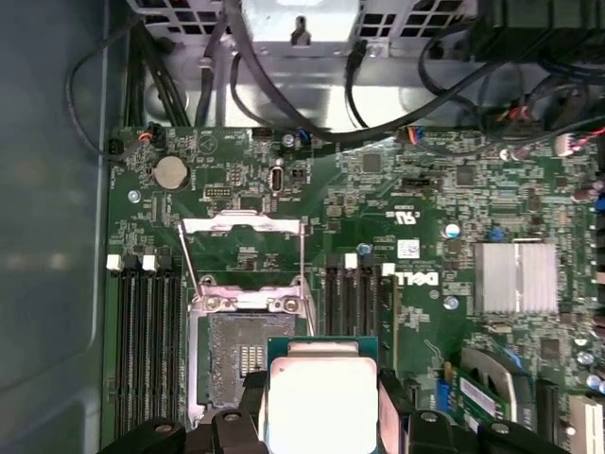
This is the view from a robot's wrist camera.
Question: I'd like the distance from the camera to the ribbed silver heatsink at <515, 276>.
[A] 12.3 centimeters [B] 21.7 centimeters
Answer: [B]

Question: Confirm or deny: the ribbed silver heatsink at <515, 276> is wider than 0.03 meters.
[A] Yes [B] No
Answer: [A]

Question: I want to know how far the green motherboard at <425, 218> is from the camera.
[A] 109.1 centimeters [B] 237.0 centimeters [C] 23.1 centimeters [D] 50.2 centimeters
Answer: [C]

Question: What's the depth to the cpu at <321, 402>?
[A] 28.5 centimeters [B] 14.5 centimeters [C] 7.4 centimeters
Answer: [B]

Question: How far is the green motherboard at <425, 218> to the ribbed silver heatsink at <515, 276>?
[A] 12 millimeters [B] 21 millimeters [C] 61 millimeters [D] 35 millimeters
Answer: [C]

